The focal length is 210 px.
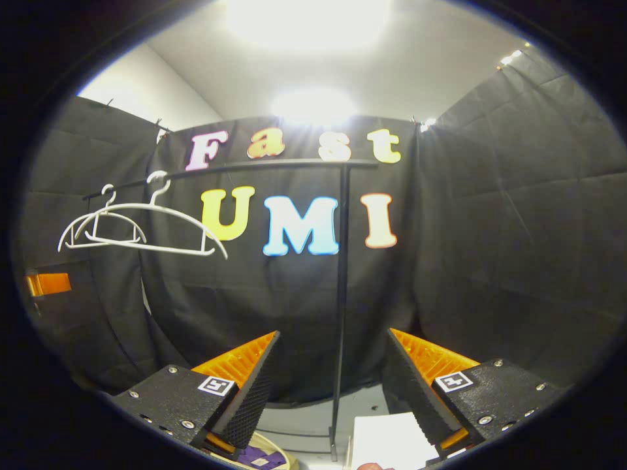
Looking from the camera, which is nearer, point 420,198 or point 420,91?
point 420,198

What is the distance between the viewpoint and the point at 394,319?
100.9 cm

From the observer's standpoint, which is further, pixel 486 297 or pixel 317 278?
pixel 317 278

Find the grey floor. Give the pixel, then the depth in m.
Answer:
(364, 397), 0.945 m

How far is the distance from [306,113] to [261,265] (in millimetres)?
1052

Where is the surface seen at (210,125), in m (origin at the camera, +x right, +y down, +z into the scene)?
(-0.724, -0.851, 1.127)

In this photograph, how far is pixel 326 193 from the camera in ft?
3.328

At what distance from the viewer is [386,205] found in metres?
1.001

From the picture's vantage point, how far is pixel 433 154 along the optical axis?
890 millimetres

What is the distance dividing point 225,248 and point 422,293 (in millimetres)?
1049

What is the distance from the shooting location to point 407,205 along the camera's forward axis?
1.020 m

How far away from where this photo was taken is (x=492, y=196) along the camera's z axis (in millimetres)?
545

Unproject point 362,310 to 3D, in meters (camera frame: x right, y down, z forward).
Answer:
(0.250, 0.444, 0.999)

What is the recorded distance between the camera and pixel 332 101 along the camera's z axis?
2190 mm

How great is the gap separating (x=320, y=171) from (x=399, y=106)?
2.142 meters

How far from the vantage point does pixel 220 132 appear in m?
1.111

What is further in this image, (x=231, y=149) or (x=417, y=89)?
(x=417, y=89)

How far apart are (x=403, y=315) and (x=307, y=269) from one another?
1.980ft
